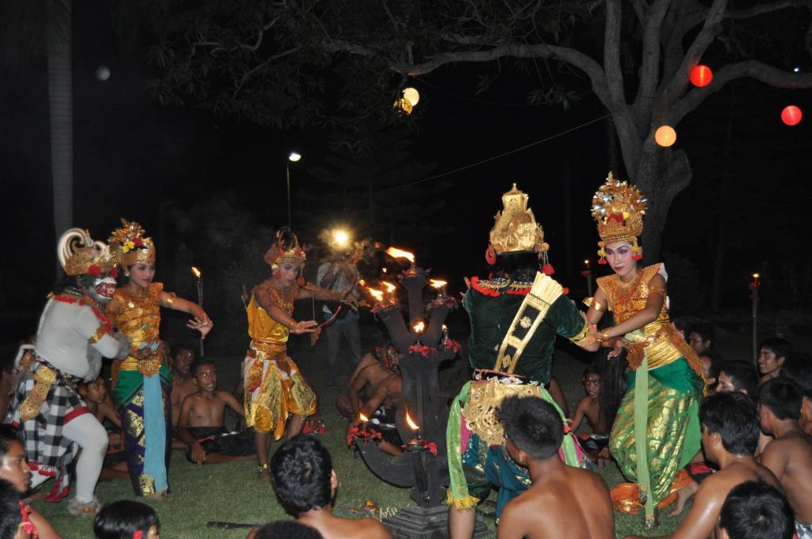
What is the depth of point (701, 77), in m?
10.648
